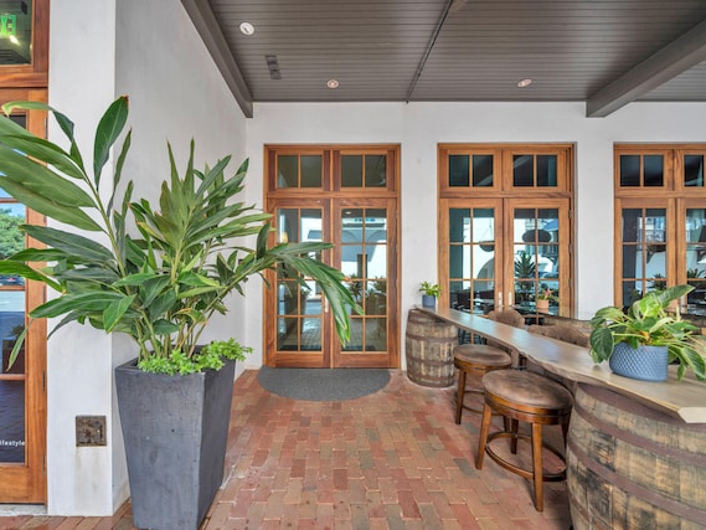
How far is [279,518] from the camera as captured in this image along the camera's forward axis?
5.01 ft

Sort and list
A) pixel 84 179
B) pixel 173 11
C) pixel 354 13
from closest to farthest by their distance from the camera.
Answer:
pixel 84 179 < pixel 173 11 < pixel 354 13

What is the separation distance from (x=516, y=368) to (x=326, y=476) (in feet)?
5.44

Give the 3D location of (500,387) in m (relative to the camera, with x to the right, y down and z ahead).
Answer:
(0.87, 0.73, 1.79)

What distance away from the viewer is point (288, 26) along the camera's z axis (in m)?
2.64

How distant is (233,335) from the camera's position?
329 centimetres

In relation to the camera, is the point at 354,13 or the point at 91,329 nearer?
the point at 91,329

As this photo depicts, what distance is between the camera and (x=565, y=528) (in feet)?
5.16

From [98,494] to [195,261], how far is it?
1.42 m

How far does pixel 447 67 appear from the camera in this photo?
10.7 feet

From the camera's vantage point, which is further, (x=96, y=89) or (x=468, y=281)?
(x=468, y=281)

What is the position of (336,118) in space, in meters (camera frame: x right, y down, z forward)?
(-0.22, -1.91, 3.86)

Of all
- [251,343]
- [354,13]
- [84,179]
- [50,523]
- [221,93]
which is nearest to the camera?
[84,179]

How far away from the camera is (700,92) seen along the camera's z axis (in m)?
3.83

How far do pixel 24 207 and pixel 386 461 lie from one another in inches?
107

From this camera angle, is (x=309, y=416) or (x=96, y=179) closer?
(x=96, y=179)

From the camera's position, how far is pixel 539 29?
279cm

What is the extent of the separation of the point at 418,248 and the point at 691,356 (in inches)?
110

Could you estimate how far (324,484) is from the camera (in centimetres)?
177

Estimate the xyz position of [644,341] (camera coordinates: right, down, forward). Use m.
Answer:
(1.17, 0.31, 1.25)

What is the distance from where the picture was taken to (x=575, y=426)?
135cm

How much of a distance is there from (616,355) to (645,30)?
338 cm

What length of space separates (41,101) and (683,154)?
656cm
